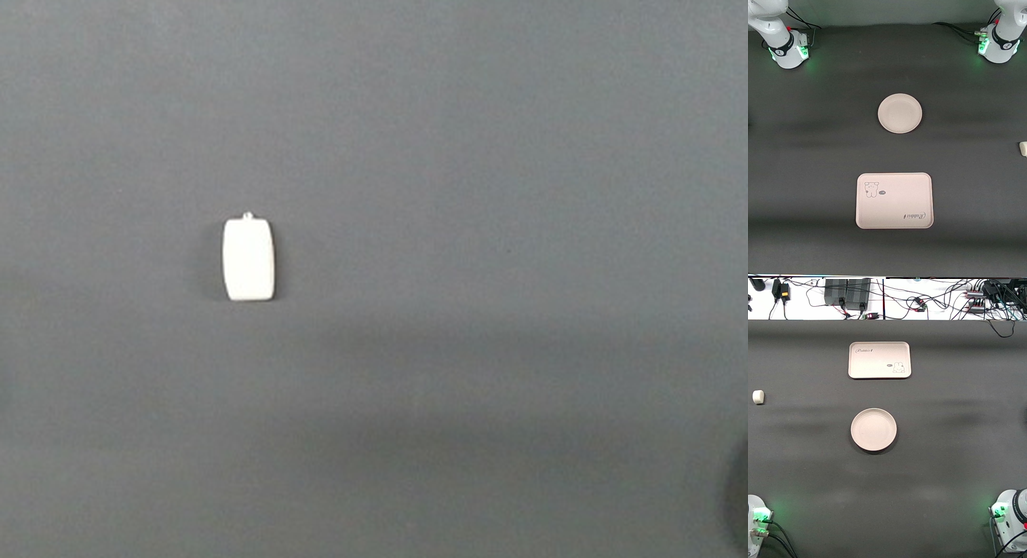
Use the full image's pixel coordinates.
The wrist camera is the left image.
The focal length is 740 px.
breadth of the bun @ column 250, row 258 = 41 mm
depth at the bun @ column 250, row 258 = 565 mm
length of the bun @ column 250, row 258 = 69 mm
